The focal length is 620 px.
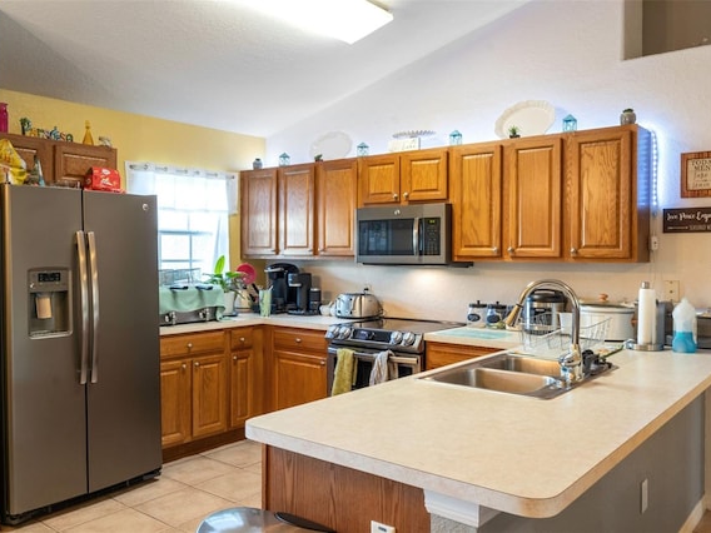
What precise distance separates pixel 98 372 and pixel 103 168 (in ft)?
4.28

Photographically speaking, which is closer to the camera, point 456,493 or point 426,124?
point 456,493

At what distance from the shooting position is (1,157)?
321 centimetres

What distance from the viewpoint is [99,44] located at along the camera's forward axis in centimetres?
356

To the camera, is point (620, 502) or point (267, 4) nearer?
point (620, 502)

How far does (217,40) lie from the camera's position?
375cm

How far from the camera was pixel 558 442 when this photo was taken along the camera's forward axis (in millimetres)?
1524

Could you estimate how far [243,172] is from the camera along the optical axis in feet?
17.1

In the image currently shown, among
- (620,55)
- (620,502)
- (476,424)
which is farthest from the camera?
(620,55)

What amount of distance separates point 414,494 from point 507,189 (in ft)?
8.59

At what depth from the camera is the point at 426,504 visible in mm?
1346

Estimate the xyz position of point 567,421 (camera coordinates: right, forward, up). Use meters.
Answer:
(0.59, 1.72, -0.43)

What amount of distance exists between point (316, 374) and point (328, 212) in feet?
3.98

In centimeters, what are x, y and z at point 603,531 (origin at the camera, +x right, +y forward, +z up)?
(83, 206, -89)

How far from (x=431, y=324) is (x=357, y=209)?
971 millimetres

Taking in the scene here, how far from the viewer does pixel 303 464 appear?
1.74m

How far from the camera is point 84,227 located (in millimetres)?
3351

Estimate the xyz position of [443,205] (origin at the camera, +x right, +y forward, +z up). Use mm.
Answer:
(568, 3968, 391)

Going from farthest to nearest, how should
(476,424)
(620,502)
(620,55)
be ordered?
(620,55) → (620,502) → (476,424)

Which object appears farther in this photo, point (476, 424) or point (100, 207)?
point (100, 207)

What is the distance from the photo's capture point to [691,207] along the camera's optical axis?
11.2 ft

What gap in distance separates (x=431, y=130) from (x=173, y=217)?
2.08 metres

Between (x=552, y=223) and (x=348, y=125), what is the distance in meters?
1.98
